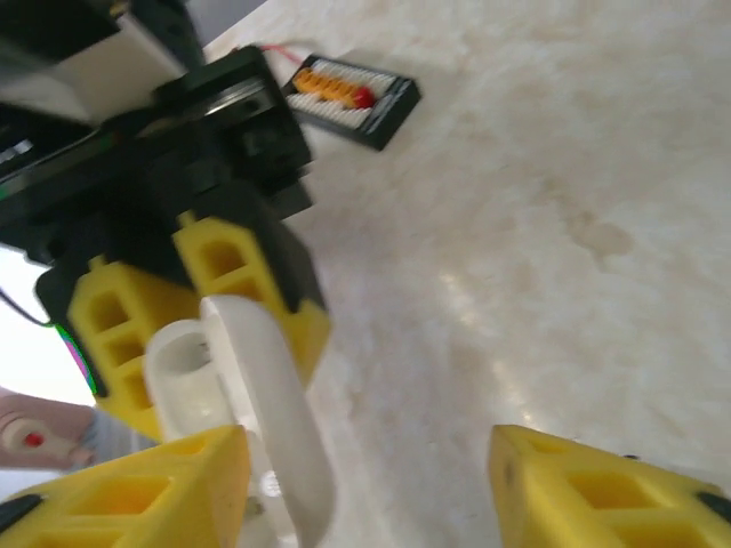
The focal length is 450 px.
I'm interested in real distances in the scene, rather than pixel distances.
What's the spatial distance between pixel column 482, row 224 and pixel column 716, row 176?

14.1 cm

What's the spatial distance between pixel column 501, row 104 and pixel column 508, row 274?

14.9 cm

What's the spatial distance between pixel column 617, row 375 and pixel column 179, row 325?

23.4 cm

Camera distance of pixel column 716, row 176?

26.9 cm

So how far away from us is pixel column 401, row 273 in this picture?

33.2 cm

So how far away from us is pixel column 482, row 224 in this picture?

32.1 cm

